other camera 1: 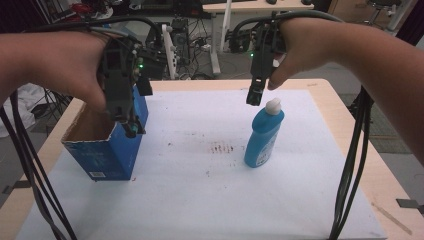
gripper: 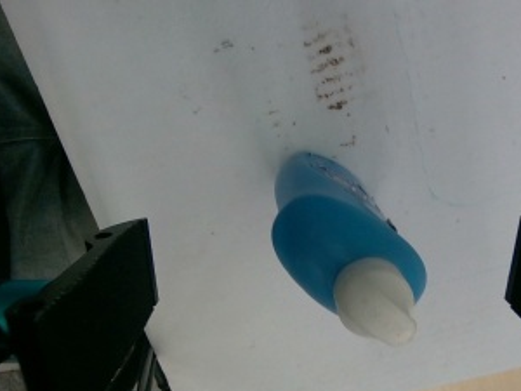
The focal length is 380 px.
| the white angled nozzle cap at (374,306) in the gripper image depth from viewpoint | 0.15 metres |
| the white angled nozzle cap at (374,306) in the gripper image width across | 0.03 metres |
